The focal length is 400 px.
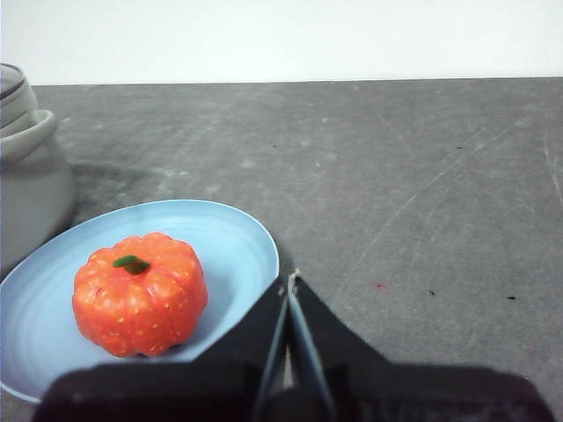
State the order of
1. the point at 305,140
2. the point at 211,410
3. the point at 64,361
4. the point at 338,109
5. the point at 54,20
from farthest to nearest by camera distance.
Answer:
the point at 54,20
the point at 338,109
the point at 305,140
the point at 64,361
the point at 211,410

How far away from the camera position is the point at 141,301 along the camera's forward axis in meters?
0.224

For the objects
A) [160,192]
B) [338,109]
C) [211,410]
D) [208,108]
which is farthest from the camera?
[208,108]

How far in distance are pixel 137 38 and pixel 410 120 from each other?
0.533 meters

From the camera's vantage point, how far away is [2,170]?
0.271 metres

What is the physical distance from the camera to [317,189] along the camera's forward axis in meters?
0.412

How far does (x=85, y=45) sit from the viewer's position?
30.50 inches

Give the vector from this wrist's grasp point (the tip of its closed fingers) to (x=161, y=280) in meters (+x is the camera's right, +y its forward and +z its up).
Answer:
(-0.075, 0.100, -0.016)

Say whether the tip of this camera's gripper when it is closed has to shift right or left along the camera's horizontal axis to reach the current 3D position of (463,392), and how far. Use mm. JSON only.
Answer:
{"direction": "right", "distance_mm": 24}

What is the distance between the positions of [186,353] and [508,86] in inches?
24.76

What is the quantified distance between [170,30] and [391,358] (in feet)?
2.303

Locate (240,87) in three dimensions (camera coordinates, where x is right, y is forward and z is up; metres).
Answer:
(-0.089, 0.738, 0.228)

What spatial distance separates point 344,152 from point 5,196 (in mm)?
338

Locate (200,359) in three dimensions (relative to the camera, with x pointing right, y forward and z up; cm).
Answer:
(-1.8, 7.9, -3.0)

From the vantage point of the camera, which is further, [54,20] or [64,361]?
[54,20]

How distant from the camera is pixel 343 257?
322mm

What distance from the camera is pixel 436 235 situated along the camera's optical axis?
1.105 ft

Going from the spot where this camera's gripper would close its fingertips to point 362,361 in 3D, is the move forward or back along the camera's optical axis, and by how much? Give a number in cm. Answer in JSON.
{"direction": "back", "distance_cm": 5.5}

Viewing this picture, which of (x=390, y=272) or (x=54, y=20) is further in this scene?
(x=54, y=20)

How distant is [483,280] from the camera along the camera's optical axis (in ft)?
0.948

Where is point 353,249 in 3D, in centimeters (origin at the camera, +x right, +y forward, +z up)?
(5.4, 33.0, -3.3)

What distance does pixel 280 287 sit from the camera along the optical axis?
0.117 meters

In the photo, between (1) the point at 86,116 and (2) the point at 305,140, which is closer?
(2) the point at 305,140

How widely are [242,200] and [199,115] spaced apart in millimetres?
273

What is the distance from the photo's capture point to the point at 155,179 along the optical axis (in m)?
0.455

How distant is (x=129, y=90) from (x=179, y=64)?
4.22 inches

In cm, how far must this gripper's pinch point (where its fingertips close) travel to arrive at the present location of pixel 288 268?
18.4
